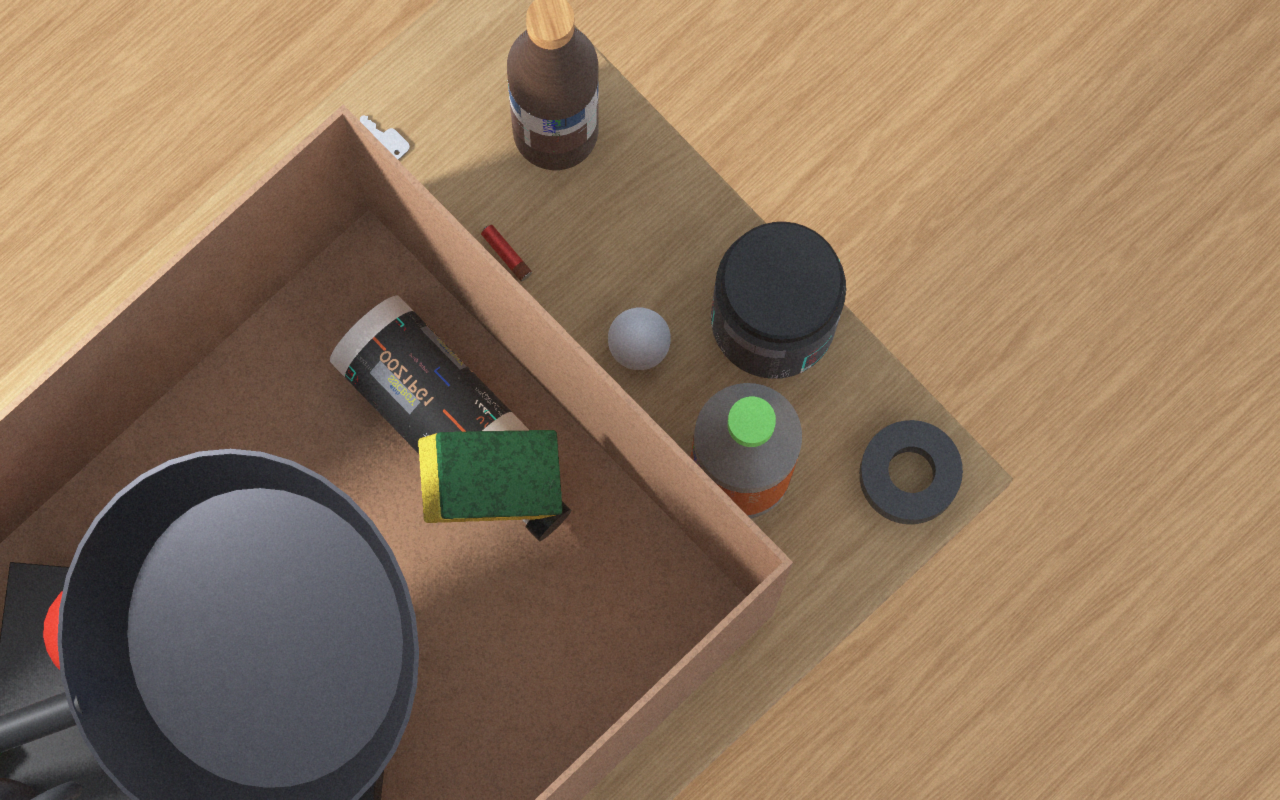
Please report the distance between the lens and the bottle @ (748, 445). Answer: 1.93 meters
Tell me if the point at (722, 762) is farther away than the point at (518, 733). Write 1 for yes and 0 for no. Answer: 1
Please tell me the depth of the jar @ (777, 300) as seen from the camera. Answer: 1.99 meters
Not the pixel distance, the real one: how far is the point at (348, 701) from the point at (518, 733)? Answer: 0.20 meters
